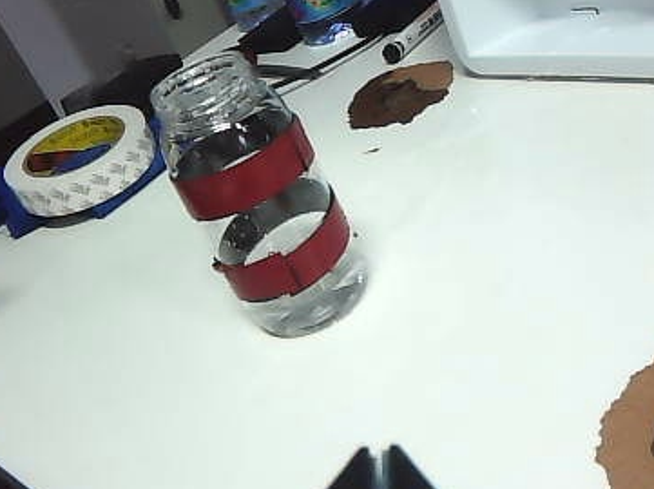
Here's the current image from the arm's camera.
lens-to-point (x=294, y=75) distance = 71.0 centimetres
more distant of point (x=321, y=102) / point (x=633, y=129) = point (x=321, y=102)
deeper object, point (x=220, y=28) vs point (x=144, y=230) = point (x=220, y=28)
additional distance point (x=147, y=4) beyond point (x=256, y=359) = 167.1 centimetres
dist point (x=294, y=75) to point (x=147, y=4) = 149.7 centimetres
